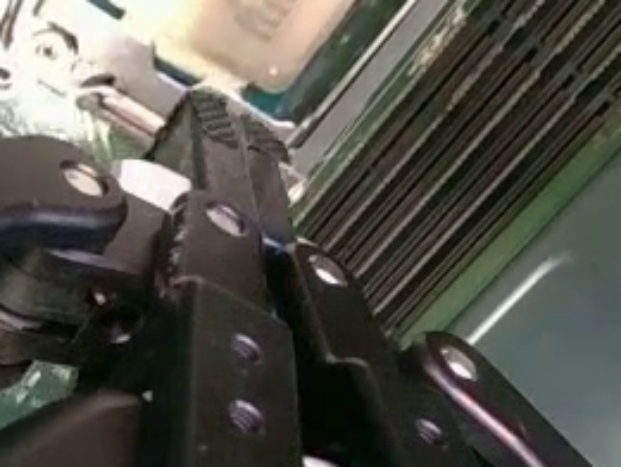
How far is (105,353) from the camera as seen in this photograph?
4.47 inches

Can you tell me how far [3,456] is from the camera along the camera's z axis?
0.234 feet

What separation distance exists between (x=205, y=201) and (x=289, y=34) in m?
0.07

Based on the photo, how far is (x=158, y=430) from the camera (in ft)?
0.26

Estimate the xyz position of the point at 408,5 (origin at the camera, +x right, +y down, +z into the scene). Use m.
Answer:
(0.019, -0.045, 0.191)

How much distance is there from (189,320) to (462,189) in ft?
0.43

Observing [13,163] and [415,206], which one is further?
[415,206]

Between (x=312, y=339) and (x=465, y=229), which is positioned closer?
(x=312, y=339)

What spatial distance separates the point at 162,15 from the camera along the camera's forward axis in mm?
179

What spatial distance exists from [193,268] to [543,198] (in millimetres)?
127

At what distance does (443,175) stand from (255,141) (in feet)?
0.21

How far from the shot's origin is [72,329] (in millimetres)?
111

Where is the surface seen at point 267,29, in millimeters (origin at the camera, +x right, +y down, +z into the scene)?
(-9, -39, 184)

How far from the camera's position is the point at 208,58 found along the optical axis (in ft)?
0.61

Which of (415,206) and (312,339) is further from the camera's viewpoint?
(415,206)

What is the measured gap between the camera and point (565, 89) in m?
0.20

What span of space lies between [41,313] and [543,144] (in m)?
0.13

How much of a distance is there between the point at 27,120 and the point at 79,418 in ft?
0.42

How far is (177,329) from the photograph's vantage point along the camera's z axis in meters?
0.09

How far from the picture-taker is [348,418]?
10.0 centimetres

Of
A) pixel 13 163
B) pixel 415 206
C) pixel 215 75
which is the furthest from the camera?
pixel 415 206

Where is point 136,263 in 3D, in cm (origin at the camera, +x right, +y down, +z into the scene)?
(-2.1, 0.4, 11.4)

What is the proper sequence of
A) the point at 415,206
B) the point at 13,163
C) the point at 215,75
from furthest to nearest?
the point at 415,206 → the point at 215,75 → the point at 13,163
